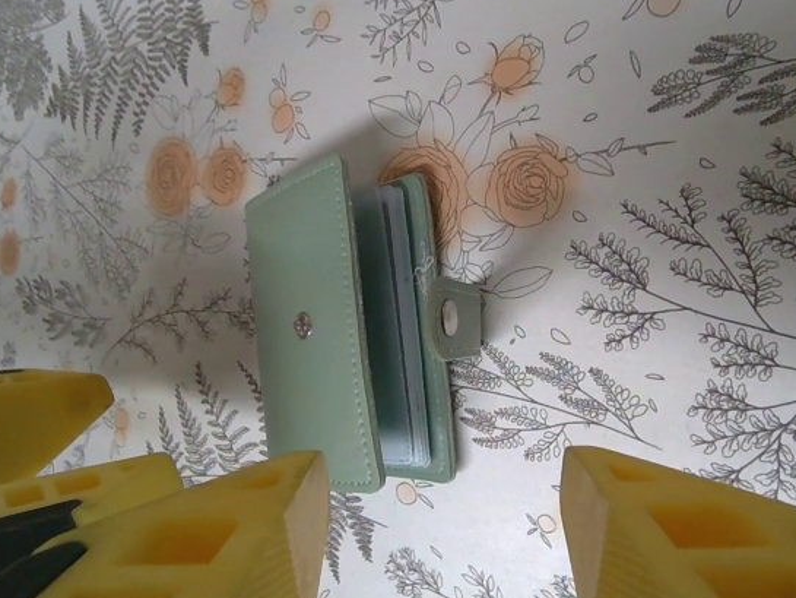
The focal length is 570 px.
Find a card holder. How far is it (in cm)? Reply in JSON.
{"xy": [361, 326], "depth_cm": 17.1}
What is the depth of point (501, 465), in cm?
18.3
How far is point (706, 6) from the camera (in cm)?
15.5
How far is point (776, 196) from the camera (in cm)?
14.5
